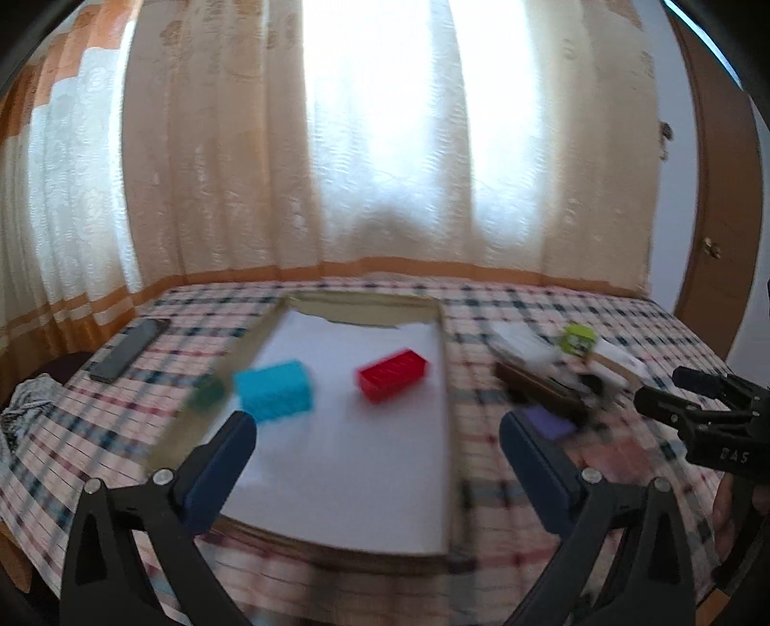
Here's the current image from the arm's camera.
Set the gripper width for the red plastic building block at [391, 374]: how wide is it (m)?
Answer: ~0.039 m
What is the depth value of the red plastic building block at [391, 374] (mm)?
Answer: ~263 mm
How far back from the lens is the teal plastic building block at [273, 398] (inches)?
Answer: ~8.9 in
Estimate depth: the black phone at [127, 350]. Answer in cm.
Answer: ~31.5 cm
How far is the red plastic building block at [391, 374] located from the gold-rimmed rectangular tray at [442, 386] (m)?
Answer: ~0.053 m
